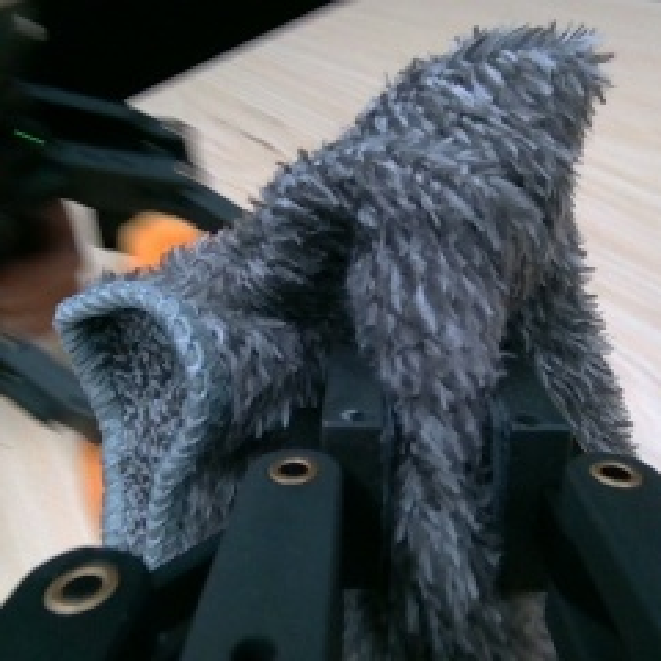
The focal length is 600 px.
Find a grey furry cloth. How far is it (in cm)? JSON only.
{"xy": [403, 249], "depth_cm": 7.9}
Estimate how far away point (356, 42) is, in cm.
54.2
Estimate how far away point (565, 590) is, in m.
0.067
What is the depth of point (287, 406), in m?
0.089
